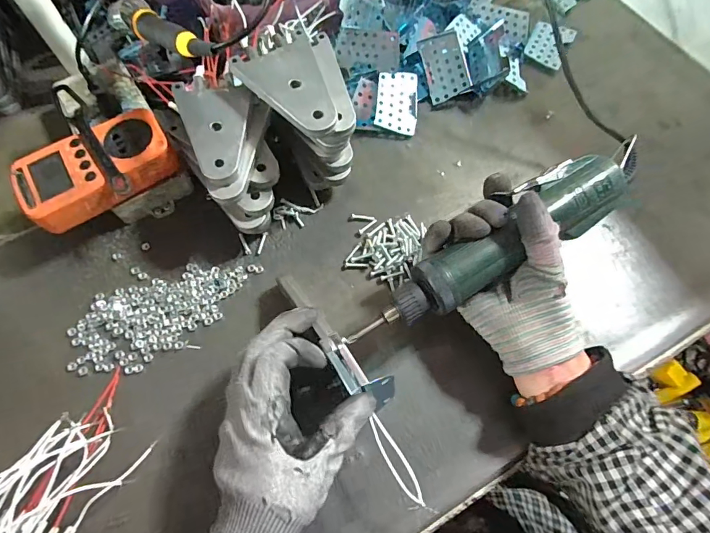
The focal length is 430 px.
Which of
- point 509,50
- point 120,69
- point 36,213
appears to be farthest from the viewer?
point 509,50

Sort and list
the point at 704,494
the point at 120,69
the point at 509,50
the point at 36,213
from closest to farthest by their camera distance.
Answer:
the point at 704,494
the point at 36,213
the point at 120,69
the point at 509,50

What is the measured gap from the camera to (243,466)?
262 mm

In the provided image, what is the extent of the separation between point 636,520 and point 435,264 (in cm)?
21.4

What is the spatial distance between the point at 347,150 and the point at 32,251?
31.8 cm

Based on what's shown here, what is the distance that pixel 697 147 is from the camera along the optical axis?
48.6cm

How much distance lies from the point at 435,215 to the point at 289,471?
0.884 feet

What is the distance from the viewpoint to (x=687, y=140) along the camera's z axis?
19.21 inches

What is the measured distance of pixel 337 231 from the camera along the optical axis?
0.420m

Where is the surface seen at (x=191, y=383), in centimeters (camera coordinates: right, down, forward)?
(-13.6, 9.8, 36.2)

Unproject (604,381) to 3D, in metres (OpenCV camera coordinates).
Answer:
(0.181, 0.084, 0.319)

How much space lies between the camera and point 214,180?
339 mm

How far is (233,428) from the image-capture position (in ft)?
0.894

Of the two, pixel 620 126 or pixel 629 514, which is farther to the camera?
pixel 620 126

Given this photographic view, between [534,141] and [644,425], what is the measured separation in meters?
0.302

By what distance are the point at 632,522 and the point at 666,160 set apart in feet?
1.237

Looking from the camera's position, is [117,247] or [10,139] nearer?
[117,247]

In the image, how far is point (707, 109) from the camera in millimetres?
505

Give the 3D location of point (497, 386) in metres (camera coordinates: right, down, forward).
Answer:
(0.126, 0.106, 0.388)

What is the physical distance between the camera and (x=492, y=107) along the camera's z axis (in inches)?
19.60

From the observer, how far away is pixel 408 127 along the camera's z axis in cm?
46.4

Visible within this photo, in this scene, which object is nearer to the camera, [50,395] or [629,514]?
[629,514]

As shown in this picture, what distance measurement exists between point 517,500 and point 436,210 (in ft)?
1.018
